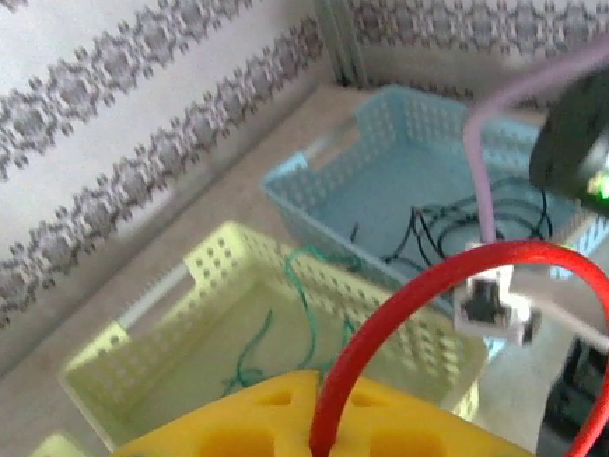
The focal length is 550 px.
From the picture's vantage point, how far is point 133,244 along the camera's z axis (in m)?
0.703

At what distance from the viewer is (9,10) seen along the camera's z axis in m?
0.531

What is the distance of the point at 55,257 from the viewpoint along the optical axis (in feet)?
2.080

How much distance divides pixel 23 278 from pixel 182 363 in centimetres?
21.9

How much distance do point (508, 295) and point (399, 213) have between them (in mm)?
331

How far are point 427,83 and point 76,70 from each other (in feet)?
1.625

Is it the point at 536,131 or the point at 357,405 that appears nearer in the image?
the point at 357,405

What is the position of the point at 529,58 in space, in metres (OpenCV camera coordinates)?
(0.290, -0.218, 0.688)

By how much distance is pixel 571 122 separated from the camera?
222mm

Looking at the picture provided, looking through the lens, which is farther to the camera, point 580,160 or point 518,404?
point 518,404

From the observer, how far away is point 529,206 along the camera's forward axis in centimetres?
54.2

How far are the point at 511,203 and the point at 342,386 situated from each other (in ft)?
1.717

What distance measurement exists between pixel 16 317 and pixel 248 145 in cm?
37.1

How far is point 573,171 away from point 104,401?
43.9 centimetres

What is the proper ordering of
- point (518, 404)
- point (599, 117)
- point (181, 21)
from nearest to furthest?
point (599, 117), point (518, 404), point (181, 21)

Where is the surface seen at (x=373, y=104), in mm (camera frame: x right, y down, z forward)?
(79, -143, 627)

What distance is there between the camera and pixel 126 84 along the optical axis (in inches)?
25.24

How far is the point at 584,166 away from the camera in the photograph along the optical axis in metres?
0.203

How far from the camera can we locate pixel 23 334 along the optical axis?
2.066ft

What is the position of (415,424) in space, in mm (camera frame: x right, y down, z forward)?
(15, 26, 74)

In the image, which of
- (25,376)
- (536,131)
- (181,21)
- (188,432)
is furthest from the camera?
(181,21)

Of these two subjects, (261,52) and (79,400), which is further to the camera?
(261,52)

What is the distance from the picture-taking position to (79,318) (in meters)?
0.640
